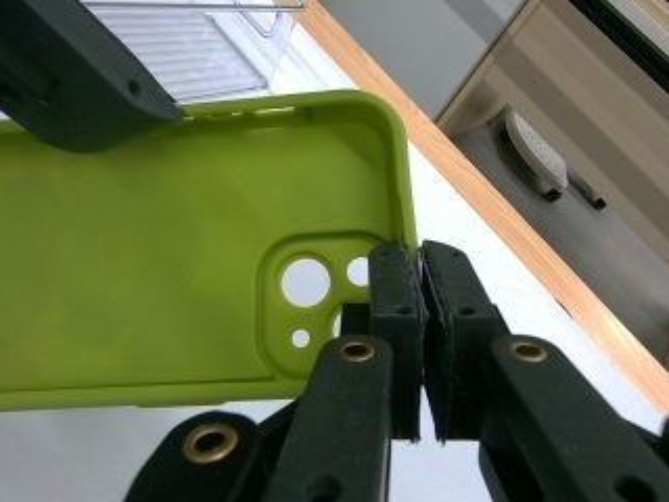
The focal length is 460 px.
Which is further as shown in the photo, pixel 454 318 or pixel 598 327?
pixel 598 327

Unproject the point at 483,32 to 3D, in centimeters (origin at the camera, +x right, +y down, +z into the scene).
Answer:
(44.8, -65.4, 131.9)

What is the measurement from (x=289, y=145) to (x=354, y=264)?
34 millimetres

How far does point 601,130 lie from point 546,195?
0.616 meters

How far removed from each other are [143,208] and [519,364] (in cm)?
9.3

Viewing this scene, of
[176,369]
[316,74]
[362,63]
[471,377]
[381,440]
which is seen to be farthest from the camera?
[362,63]

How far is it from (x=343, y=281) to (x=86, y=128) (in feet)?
0.186

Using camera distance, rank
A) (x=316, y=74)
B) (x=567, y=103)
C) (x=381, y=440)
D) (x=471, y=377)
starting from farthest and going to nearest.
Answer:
(x=567, y=103) > (x=316, y=74) > (x=471, y=377) > (x=381, y=440)

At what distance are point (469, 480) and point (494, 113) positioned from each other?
1.956 meters

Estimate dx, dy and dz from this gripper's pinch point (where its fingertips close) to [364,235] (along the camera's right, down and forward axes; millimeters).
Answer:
(-11, -12, -6)

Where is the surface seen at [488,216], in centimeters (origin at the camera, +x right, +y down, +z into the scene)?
(15.8, -3.6, 45.4)

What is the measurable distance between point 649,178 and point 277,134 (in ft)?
4.682

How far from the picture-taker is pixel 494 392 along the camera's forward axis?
0.212 ft

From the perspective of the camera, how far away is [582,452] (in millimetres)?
47

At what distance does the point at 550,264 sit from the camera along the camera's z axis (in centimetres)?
45.5

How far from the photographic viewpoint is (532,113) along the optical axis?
53.44 inches

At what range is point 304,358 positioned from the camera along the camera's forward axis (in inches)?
3.96

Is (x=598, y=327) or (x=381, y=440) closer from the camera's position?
(x=381, y=440)

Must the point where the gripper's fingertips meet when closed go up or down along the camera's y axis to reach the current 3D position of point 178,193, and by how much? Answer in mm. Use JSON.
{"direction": "up", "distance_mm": 22}

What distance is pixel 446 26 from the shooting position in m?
1.387

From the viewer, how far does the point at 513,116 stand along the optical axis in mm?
1893

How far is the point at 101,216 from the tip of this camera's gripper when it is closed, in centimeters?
7.7

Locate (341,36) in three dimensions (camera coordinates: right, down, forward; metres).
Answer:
(0.010, -0.249, 0.526)

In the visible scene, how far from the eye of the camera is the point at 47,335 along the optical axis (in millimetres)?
108

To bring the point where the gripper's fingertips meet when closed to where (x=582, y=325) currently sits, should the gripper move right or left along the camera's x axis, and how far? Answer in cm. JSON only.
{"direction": "right", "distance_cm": 22.1}

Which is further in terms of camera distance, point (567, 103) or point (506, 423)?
point (567, 103)

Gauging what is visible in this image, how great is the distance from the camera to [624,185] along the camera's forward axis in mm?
1255
